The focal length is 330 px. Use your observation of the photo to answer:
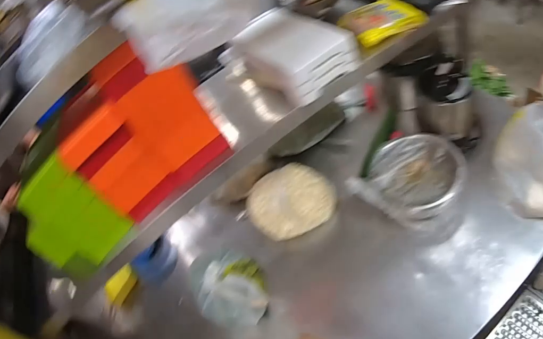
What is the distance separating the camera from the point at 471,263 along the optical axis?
0.54 meters

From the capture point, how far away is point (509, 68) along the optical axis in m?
1.59

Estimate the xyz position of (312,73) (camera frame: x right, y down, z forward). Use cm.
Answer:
(6.4, -15.6, 51.6)

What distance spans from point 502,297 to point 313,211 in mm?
436

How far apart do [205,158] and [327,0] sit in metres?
0.44

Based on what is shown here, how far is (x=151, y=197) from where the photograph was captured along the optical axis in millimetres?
534

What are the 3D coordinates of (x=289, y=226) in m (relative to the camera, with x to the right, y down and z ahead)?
(0.037, 0.122, 0.706)

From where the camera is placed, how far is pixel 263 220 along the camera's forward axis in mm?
732

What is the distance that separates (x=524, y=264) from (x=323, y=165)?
1.732 feet

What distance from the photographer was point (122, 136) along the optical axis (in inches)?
17.88

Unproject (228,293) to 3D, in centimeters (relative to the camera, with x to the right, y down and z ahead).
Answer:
(-9.9, 24.7, 63.0)

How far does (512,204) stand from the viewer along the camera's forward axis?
0.55 meters

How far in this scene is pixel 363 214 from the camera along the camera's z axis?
703mm

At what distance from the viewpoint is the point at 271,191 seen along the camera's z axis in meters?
0.73

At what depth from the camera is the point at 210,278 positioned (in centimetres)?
67.1
